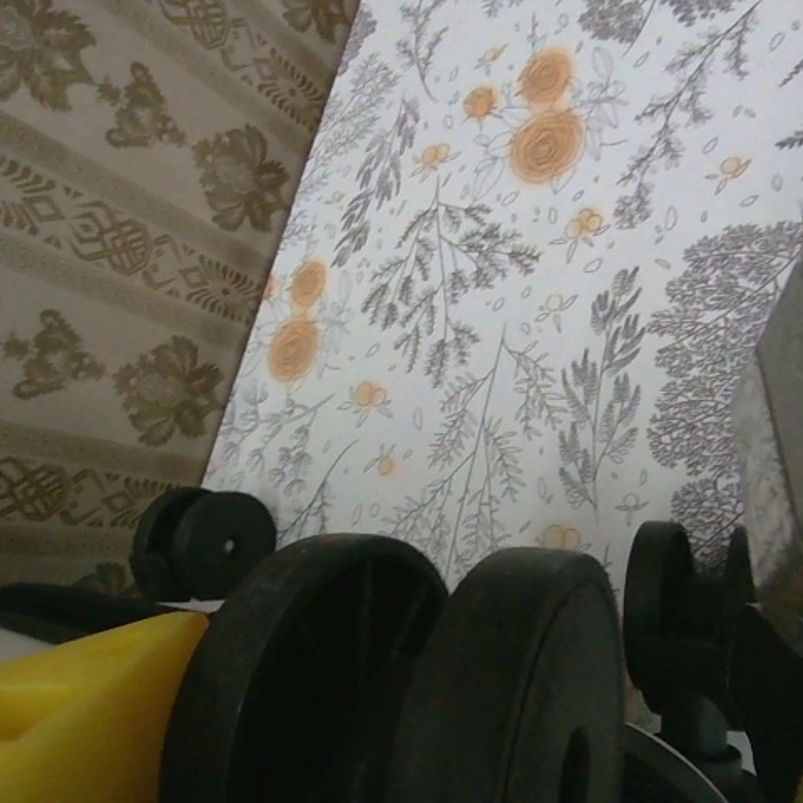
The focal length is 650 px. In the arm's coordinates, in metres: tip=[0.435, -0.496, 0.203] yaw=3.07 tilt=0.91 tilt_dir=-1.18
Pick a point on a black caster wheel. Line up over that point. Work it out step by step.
Black caster wheel: pixel (281, 634)
Going straight down, the gripper lands at: (681, 631)
Error right in the image: about -0.010 m
Error up in the image: about 0.000 m
Image right, in the arm's axes = (cos(yaw), sin(yaw)) = (cos(3.07), sin(3.07)) = (-0.997, 0.072)
Image up, in the arm's axes = (-sin(yaw), cos(yaw)) = (-0.072, -0.997)
Move = error right * image right + error up * image up = -0.010 * (-0.997, 0.072) + 0.000 * (-0.072, -0.997) = (0.010, -0.001) m
Target = tip + move = (0.435, -0.496) + (0.010, -0.001) = (0.445, -0.497) m
Length of the move = sqrt(0.010^2 + (-0.001)^2) = 0.010 m
Lined up before moving (within 0.02 m)? 0.010 < 0.02, so yes
